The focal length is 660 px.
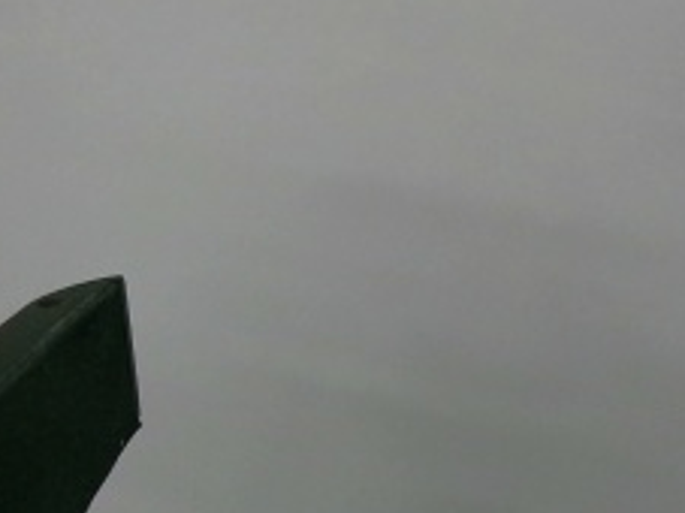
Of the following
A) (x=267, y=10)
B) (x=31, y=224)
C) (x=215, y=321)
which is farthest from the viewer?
(x=267, y=10)

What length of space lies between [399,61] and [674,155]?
3.77 inches

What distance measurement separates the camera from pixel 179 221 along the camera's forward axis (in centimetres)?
18.7

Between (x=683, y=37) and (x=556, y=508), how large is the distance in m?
0.186

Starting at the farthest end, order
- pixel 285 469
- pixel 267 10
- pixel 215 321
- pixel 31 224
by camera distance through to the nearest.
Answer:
pixel 267 10 > pixel 31 224 > pixel 215 321 > pixel 285 469

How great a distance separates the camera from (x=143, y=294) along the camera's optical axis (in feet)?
0.566

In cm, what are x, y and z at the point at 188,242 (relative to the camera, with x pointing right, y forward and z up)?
(-4.2, 18.2, 0.4)

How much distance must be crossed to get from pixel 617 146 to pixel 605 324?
0.068 metres

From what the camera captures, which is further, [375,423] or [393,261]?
[393,261]

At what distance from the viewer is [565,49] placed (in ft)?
0.763

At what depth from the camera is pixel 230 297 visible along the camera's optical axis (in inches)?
6.75

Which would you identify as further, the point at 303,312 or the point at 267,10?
the point at 267,10

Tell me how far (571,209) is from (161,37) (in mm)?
156

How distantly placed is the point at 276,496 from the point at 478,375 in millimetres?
54

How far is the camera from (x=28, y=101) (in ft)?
0.723

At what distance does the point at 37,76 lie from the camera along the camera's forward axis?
0.227 meters

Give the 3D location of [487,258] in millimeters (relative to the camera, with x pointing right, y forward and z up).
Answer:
(40, 177, 0)

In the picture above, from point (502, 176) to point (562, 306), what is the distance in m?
0.047

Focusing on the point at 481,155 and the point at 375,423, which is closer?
the point at 375,423

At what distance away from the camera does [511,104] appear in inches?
8.46

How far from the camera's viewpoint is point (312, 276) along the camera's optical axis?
17.5 centimetres

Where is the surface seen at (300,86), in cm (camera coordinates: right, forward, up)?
(-1.4, 22.2, 5.7)

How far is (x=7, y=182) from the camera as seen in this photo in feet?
0.649
